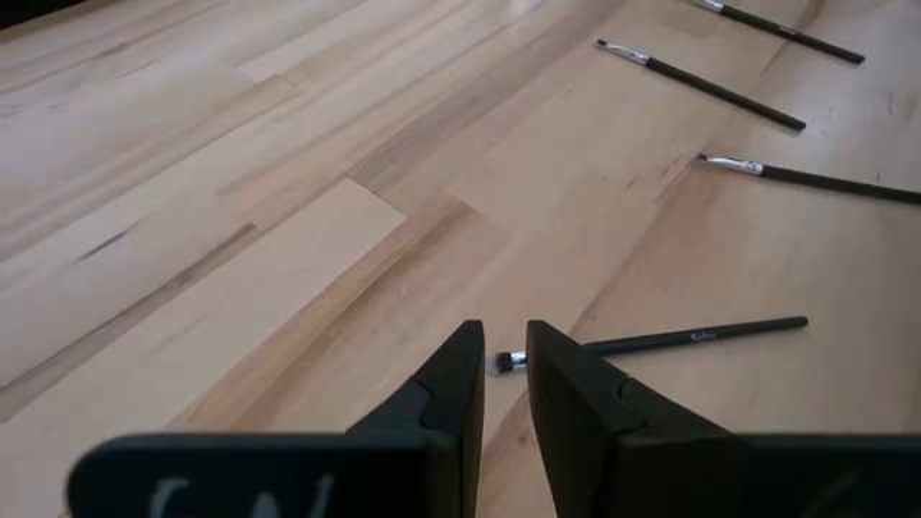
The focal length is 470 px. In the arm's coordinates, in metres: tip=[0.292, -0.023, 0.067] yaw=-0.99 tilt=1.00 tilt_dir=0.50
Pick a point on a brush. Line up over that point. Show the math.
Brush: pixel (507, 361)
Spot straight below the gripper: (469, 439)
Gap right in the picture: about 0.015 m
Gap up in the picture: about 0.030 m
Picture right, in the arm's axes = (cos(yaw), sin(yaw)) = (cos(-0.99), sin(-0.99)) = (0.549, -0.836)
Picture up, in the arm's axes = (-sin(yaw), cos(yaw)) = (0.836, 0.549)
Move = gap right * picture right + gap up * picture up = 0.015 * (0.549, -0.836) + 0.030 * (0.836, 0.549) = (0.033, 0.004) m
New position = tip + move = (0.292, -0.023) + (0.033, 0.004) = (0.325, -0.019) m
Length of the move = sqrt(0.033^2 + 0.004^2) = 0.033 m
Lined up already (within 0.02 m)? 0.033 >= 0.02, so no
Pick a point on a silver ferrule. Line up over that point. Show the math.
Silver ferrule: pixel (631, 55)
Spot straight below the gripper: (469, 439)
Gap right in the picture: about 0.111 m
Gap up in the picture: about 0.253 m
Picture right, in the arm's axes = (cos(yaw), sin(yaw)) = (cos(-0.99), sin(-0.99)) = (0.549, -0.836)
Picture up, in the arm's axes = (-sin(yaw), cos(yaw)) = (0.836, 0.549)
Move = gap right * picture right + gap up * picture up = 0.111 * (0.549, -0.836) + 0.253 * (0.836, 0.549) = (0.272, 0.046) m
New position = tip + move = (0.292, -0.023) + (0.272, 0.046) = (0.564, 0.023) m
Length of the move = sqrt(0.272^2 + 0.046^2) = 0.276 m
Lined up already (within 0.02 m)? 0.276 >= 0.02, so no
